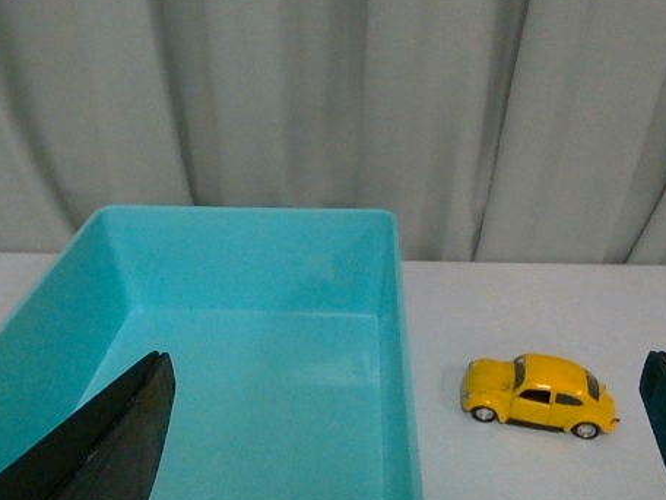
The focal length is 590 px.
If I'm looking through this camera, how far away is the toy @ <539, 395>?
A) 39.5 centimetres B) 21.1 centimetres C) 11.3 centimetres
A)
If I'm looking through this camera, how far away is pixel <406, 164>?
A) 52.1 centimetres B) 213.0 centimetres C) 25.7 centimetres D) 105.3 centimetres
A)
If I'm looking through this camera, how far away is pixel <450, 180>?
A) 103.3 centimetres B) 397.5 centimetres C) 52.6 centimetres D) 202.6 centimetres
C)
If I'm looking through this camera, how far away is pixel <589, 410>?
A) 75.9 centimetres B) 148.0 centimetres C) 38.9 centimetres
C)
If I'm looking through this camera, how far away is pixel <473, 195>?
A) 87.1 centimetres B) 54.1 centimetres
B)
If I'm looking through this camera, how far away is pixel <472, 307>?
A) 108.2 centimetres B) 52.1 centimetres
B)
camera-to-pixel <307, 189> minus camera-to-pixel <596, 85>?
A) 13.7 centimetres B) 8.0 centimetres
B)
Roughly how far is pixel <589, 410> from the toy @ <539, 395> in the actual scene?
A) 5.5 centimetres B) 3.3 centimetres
B)
